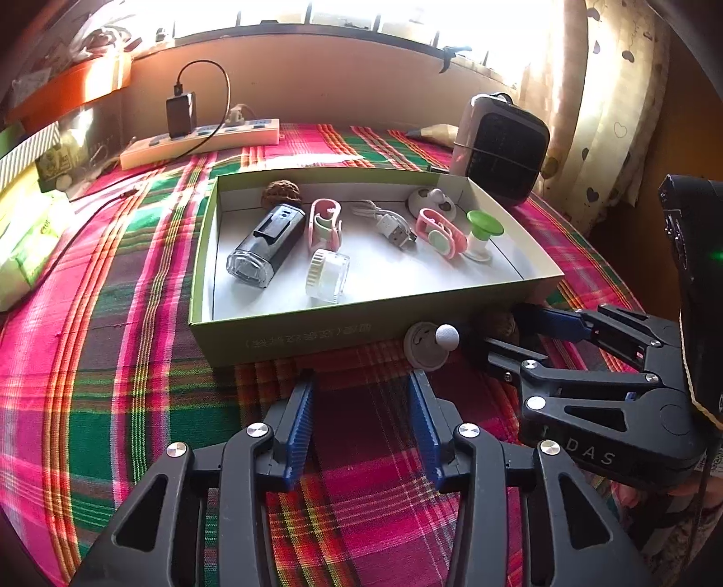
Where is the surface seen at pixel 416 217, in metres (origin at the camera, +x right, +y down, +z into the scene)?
(0.049, -0.080, 0.237)

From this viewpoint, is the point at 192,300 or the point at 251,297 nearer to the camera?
the point at 192,300

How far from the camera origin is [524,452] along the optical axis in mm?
66

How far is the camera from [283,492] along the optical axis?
0.064m

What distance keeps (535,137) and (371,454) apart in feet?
1.165

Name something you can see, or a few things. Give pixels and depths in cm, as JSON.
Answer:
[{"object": "little grey knob", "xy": [429, 346], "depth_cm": 13.7}, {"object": "box", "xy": [294, 337], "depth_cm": 11.9}]

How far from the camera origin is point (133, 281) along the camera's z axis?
0.145 meters

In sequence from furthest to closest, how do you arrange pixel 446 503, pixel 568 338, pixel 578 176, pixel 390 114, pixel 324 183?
pixel 578 176 → pixel 390 114 → pixel 324 183 → pixel 568 338 → pixel 446 503

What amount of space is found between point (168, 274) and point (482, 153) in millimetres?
328

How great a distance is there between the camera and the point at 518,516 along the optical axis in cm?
9.3

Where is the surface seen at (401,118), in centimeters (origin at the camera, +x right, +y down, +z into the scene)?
(8.9, -41.8, 51.3)

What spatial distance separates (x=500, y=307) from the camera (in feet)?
0.549

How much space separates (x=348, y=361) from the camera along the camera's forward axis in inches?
5.49

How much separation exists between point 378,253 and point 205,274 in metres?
0.118

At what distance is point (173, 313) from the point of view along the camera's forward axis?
0.448 feet

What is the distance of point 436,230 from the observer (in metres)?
0.203

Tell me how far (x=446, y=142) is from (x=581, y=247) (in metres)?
0.305

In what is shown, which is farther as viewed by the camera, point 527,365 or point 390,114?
point 390,114
